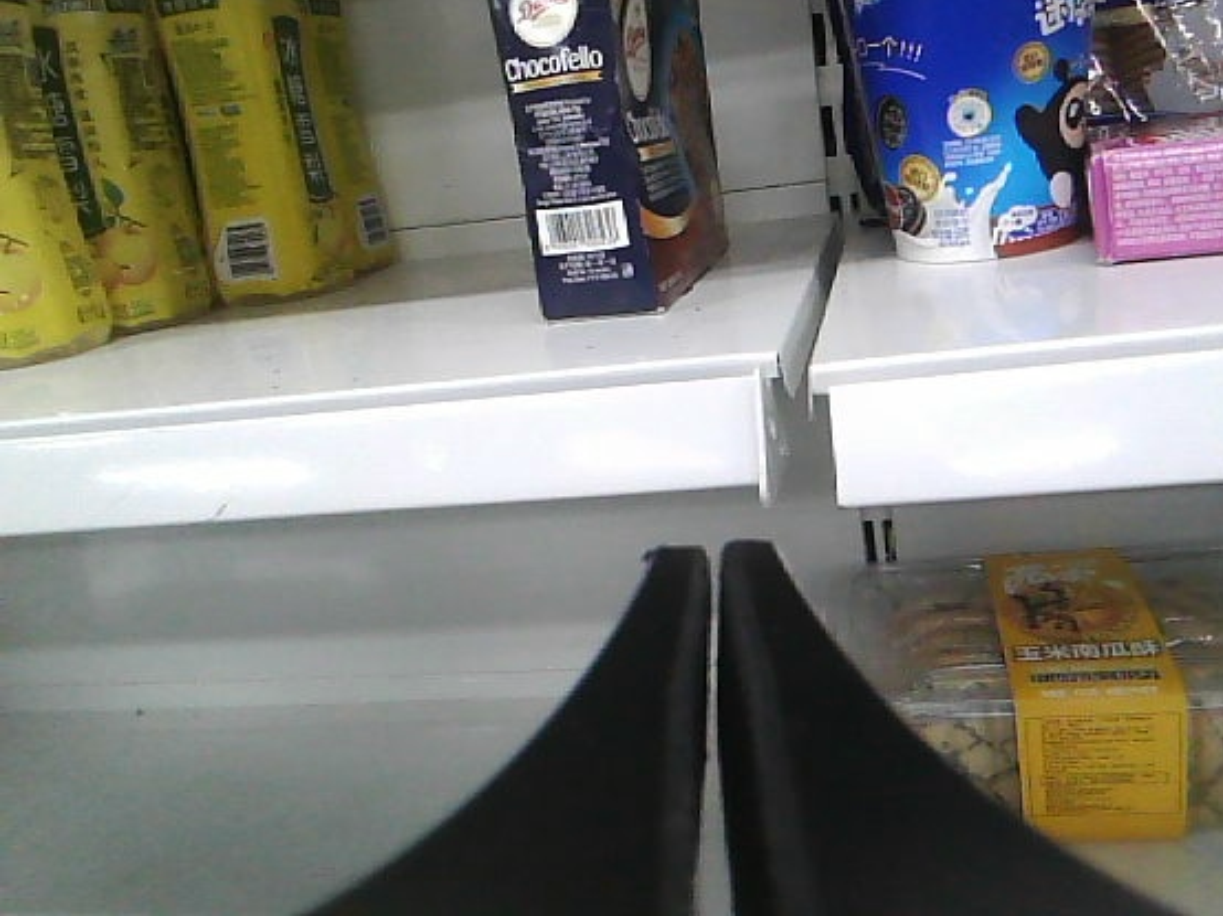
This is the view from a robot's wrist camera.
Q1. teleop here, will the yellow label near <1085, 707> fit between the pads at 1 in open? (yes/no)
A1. no

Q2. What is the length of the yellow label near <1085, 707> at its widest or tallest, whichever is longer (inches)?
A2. 5.9 in

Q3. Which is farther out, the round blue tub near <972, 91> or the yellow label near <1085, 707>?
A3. the yellow label

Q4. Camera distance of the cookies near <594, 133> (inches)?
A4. 13.8 in

